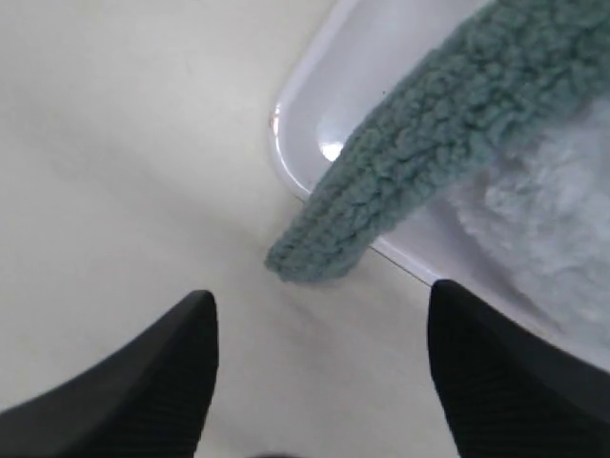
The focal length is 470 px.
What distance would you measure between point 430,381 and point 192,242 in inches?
4.74

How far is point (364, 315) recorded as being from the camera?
0.206 metres

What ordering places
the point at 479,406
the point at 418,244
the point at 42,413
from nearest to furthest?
the point at 42,413 → the point at 479,406 → the point at 418,244

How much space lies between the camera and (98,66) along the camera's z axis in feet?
0.684

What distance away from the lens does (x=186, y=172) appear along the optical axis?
207 mm

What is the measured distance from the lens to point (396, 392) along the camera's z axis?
0.676 feet

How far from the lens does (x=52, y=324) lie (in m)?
0.207

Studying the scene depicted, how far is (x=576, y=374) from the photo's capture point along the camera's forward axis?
7.2 centimetres

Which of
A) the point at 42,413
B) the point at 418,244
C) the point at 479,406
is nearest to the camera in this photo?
the point at 42,413

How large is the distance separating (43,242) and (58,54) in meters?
0.083

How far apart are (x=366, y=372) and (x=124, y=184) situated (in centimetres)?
13.4

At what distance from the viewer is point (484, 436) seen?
3.46 inches

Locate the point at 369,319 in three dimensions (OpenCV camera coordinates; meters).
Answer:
(0.028, 0.048, 0.206)

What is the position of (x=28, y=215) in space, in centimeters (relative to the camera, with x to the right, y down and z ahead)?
(-12.1, 0.2, 20.9)

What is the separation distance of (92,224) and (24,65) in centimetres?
7.7

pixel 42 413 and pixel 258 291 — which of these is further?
pixel 258 291

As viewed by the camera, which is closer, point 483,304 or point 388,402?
point 483,304

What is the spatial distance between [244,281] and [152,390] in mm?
129

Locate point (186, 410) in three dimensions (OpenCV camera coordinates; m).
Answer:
(-0.024, 0.040, 0.095)

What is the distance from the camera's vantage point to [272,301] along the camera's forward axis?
206mm

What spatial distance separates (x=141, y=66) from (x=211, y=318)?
139 millimetres

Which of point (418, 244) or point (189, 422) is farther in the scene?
point (418, 244)

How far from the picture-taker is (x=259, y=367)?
20.6 centimetres
